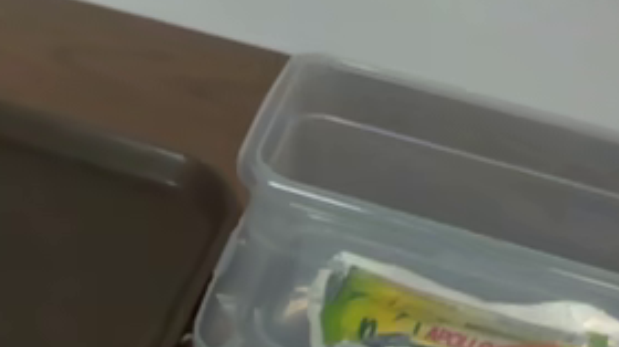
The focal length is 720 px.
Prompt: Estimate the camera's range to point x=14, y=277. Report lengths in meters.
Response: 0.335 m

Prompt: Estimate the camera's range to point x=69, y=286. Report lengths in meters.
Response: 0.337 m

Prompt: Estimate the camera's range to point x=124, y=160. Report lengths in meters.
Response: 0.421 m

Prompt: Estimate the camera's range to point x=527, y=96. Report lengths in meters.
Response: 0.606 m

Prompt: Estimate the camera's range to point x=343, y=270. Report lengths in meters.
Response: 0.292 m

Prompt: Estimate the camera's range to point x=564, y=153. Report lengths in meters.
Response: 0.367 m

